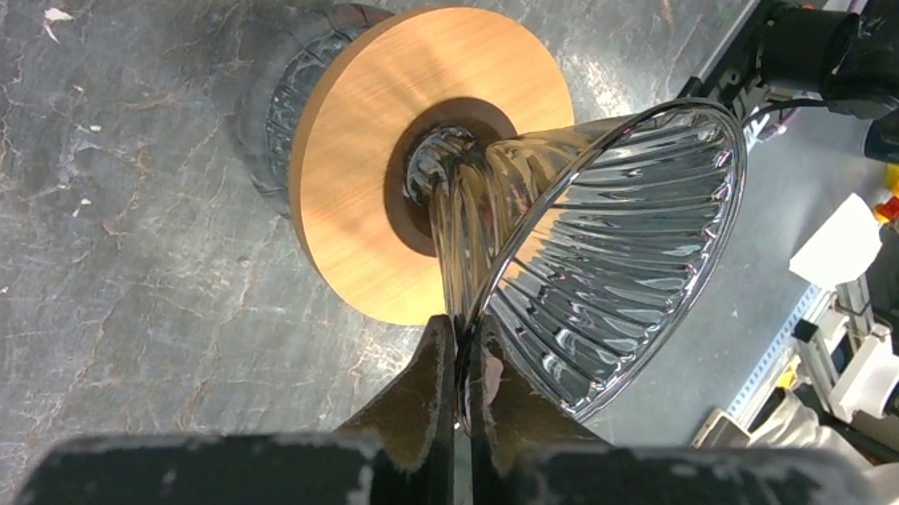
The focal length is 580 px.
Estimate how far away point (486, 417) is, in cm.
8.0
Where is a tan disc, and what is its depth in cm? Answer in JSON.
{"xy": [448, 65], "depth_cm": 19.3}
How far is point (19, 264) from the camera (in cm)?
23.2
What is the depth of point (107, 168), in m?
0.238
